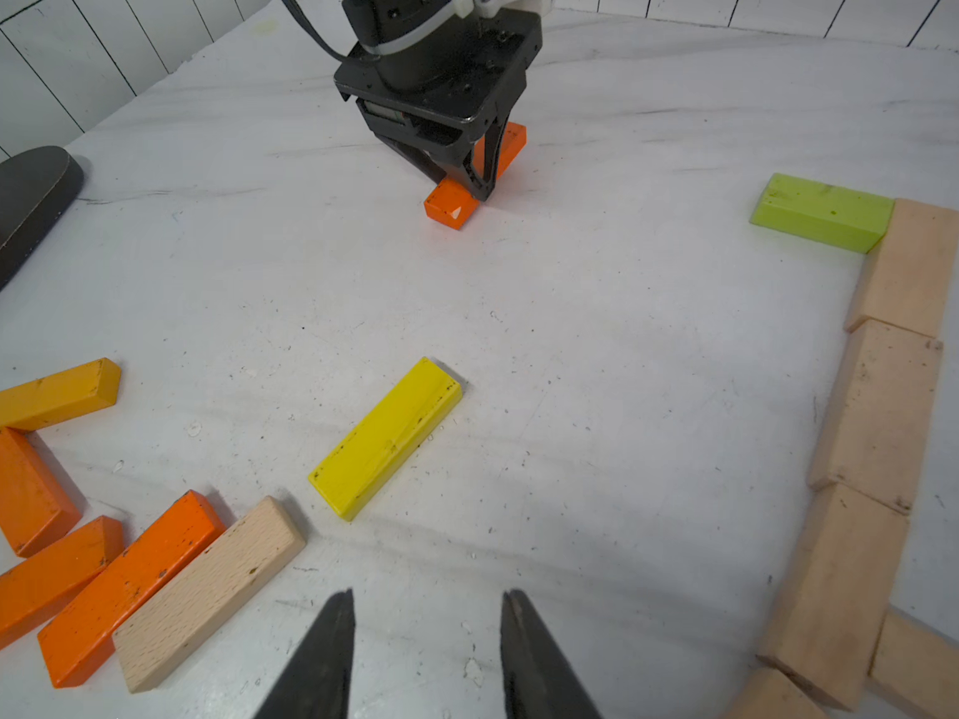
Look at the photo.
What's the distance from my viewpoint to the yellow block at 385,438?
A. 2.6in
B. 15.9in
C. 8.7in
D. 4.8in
C
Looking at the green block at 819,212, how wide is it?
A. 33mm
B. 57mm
A
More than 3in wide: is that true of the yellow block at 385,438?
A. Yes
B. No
B
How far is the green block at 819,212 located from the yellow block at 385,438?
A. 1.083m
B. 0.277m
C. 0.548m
B
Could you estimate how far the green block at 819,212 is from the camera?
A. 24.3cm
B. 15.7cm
A
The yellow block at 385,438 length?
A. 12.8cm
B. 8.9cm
B
